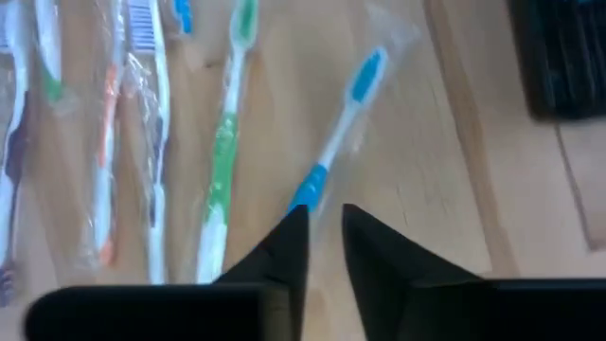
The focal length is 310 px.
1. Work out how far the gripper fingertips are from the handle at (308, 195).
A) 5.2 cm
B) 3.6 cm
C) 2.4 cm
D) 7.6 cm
A) 5.2 cm
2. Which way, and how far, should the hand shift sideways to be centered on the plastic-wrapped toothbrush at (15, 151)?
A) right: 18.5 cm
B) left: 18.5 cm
B) left: 18.5 cm
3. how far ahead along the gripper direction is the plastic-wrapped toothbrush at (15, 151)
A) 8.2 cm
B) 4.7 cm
A) 8.2 cm
